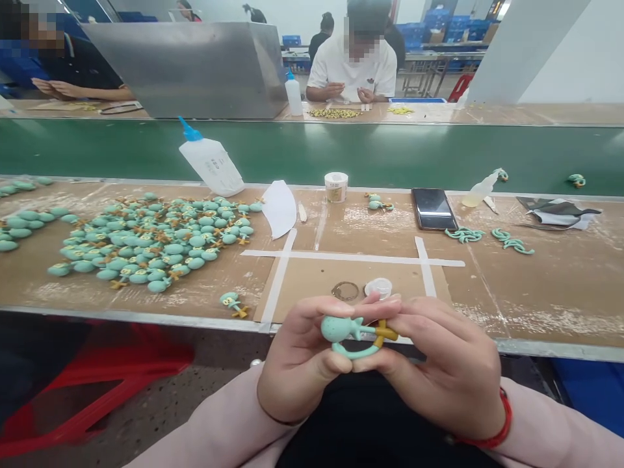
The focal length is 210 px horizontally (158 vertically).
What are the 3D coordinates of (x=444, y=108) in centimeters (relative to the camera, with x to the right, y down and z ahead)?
(65.5, -82.9, 94.7)

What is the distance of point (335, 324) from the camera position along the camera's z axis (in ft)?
0.437

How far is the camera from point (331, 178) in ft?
1.418

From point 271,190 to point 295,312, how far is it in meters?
0.458

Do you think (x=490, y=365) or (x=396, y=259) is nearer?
(x=490, y=365)

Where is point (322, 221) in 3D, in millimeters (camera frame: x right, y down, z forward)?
(24, -36, 445)

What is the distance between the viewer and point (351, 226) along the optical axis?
0.426m

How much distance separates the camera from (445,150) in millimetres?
1811

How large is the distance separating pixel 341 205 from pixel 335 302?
37.2 cm

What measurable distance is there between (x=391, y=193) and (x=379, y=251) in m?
0.223

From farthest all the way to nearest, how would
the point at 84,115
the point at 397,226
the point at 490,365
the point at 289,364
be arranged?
the point at 84,115 > the point at 397,226 > the point at 289,364 > the point at 490,365

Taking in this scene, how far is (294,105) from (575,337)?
126.4cm

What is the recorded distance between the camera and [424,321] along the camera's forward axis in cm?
13.1

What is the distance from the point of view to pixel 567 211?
1.213 ft

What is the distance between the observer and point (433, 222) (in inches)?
15.72

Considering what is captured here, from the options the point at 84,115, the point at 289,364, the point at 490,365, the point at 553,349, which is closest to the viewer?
the point at 490,365

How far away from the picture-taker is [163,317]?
33.5 cm

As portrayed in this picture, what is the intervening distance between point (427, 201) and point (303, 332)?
0.443m

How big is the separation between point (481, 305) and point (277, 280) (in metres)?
0.324

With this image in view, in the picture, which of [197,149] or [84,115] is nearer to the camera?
[197,149]

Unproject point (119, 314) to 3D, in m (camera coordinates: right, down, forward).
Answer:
(-0.291, 0.162, 0.351)

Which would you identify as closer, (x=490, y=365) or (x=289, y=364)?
(x=490, y=365)

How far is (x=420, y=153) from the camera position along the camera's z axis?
1771mm
